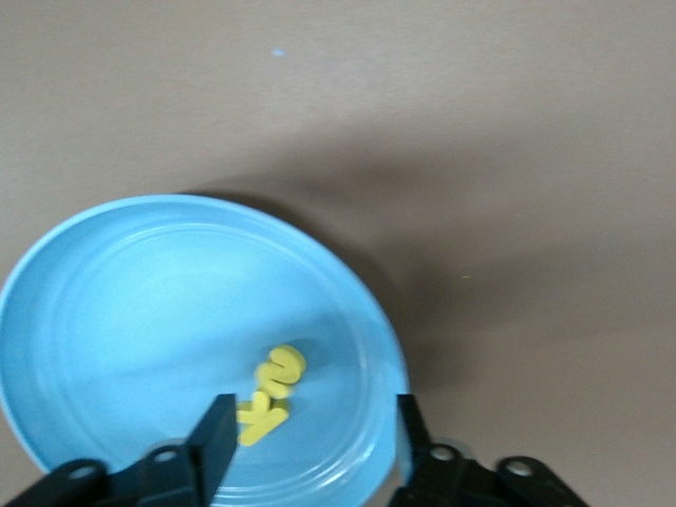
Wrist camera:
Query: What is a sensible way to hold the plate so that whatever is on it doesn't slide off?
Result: Grip the rim and keep it level.
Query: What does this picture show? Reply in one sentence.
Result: It shows black gripper fingers at a blue plate that holds two small yellow pieces shaped like characters.
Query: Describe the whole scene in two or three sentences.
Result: A round blue plate rests on a plain greyish-beige surface, with two small yellow letter-like pieces lying on it. Two black gripper fingers reach in from the bottom edge, and a soft shadow spreads to the right of the plate.
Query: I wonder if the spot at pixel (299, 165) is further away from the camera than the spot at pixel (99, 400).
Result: No
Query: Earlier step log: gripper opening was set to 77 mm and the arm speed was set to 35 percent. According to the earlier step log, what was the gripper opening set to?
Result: The gripper opening was set to 77 mm.
